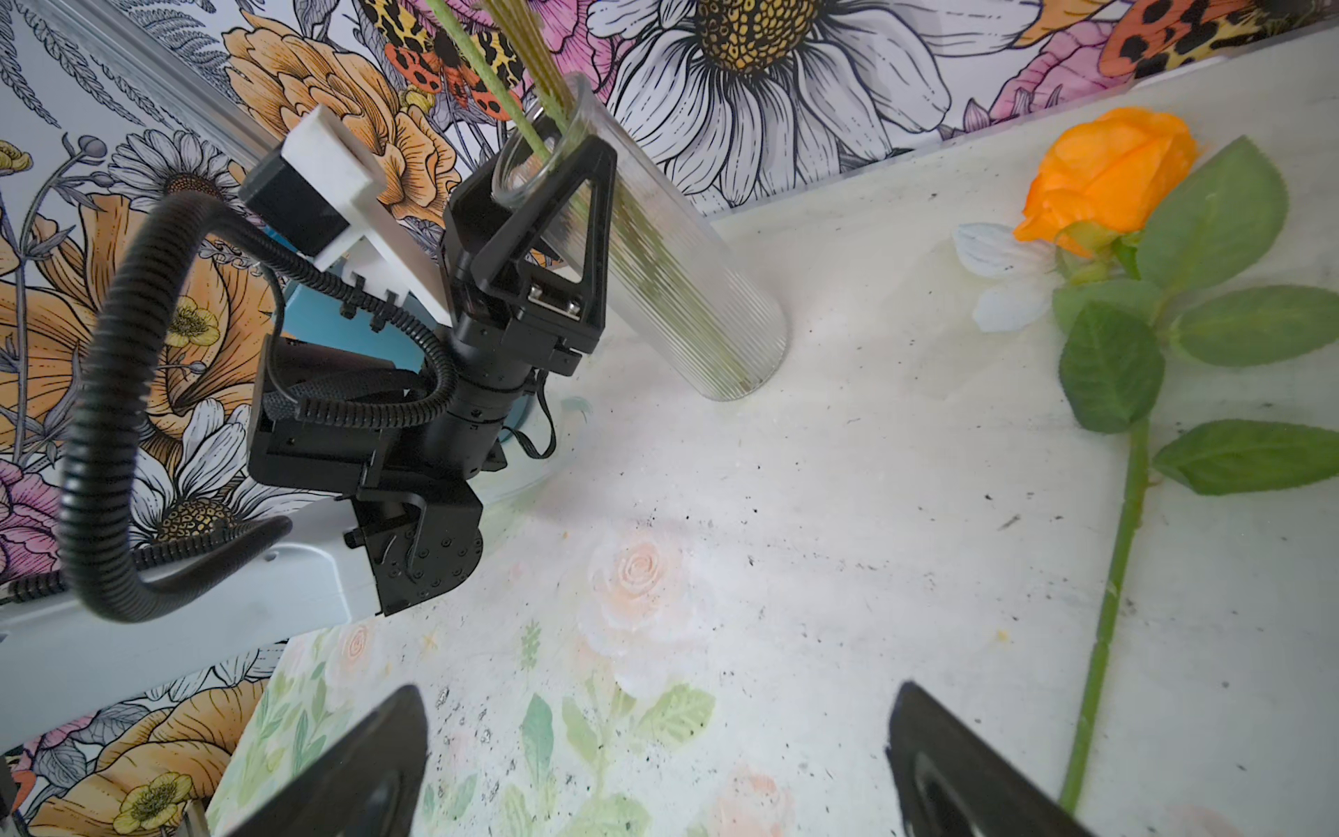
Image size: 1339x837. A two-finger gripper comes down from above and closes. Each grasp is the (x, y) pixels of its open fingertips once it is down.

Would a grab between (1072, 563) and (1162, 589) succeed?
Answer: Yes

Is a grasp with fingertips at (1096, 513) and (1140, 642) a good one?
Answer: No

